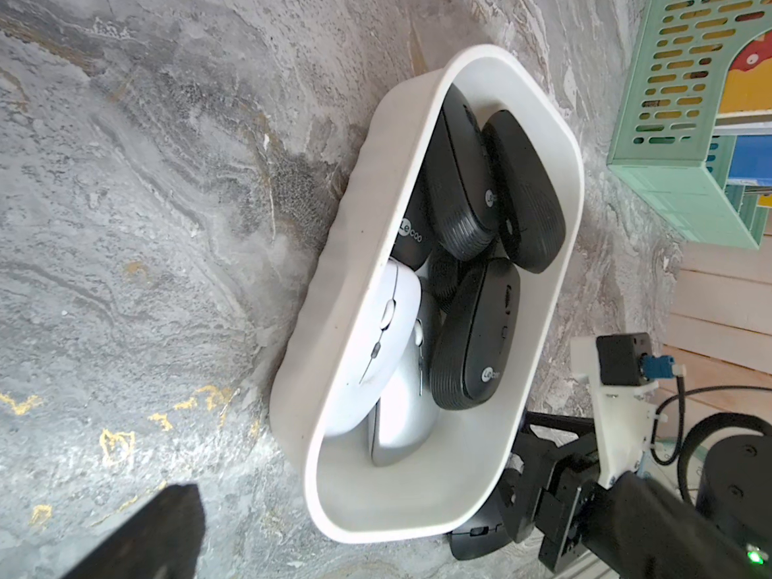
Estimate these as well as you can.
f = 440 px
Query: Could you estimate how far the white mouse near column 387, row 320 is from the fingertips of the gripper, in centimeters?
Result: Around 13.3 cm to the white mouse near column 387, row 320.
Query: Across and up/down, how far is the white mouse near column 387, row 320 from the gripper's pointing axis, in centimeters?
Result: To center the white mouse near column 387, row 320 on the tool axis, the gripper moves 1.1 cm left and 4.6 cm down.
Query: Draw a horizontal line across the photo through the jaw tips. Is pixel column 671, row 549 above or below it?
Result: In the photo, pixel column 671, row 549 is below the jaw tips.
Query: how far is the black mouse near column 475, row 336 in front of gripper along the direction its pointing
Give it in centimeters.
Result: Close to 15.1 cm.
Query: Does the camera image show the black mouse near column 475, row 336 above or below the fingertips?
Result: The black mouse near column 475, row 336 appears above the fingertips in the camera image.
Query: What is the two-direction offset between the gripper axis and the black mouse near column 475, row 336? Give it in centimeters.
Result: The sideways and vertical offset from the gripper's axis to the black mouse near column 475, row 336 is 4.0 cm right and 7.8 cm down.
